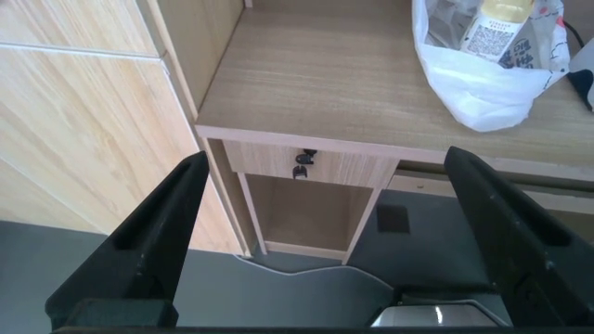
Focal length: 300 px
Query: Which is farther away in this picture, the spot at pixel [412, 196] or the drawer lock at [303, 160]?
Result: spot at pixel [412, 196]
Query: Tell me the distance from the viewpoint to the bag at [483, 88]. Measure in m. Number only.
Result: 0.404
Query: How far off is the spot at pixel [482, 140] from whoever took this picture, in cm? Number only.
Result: 43.1
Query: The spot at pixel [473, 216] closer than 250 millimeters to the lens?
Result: Yes.
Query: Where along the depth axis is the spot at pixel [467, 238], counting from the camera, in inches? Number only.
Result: 42.6
